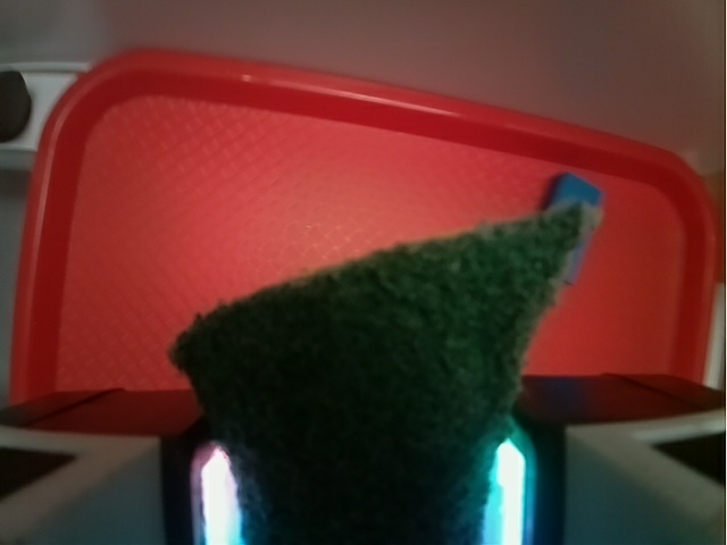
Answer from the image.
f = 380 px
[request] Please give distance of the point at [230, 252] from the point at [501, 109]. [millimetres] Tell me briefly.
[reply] Roughly 174 mm in a straight line.
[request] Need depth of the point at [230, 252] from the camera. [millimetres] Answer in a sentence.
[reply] It's about 205 mm away.
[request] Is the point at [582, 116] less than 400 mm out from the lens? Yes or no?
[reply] Yes
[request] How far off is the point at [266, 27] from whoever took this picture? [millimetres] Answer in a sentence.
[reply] It's 183 mm away.
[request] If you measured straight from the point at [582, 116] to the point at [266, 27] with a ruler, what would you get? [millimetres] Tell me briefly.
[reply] Approximately 182 mm.
